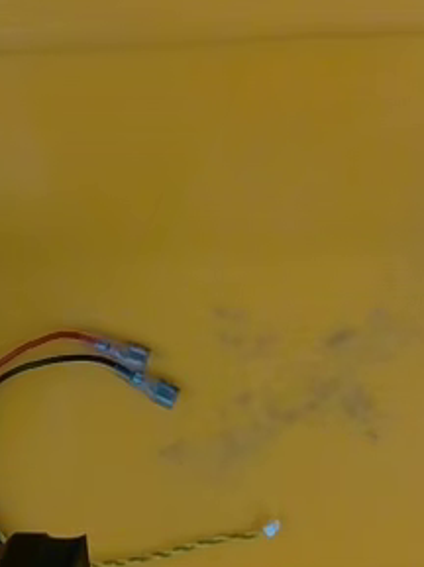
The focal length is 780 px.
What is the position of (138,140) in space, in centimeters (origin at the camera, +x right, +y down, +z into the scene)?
(-2.0, -3.9, 21.1)

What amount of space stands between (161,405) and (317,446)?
0.06m

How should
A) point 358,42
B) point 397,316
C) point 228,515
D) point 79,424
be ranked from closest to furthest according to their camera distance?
point 358,42 < point 397,316 < point 79,424 < point 228,515

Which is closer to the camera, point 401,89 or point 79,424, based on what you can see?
point 401,89

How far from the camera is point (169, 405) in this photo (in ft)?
0.84

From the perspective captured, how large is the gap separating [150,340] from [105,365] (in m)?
0.02

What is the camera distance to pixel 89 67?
0.20 metres

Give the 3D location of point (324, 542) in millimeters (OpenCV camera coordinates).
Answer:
(42, 94, 296)

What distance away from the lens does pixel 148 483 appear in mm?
284

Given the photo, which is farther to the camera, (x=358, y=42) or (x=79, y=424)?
(x=79, y=424)

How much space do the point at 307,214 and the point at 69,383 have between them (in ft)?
0.32

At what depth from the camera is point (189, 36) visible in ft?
0.43

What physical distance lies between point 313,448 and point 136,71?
0.466 ft

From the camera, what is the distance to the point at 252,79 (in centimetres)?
19.9

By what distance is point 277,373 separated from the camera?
0.25 m

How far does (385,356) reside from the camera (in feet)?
0.81

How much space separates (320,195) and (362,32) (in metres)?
0.09

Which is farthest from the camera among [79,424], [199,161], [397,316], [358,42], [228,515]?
[228,515]

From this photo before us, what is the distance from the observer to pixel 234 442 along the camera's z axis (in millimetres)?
271

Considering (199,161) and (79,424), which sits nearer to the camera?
(199,161)

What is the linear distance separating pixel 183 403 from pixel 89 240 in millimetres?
66

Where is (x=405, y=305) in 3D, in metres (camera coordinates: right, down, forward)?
(0.059, 0.006, 0.236)

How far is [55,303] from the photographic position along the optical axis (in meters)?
0.24
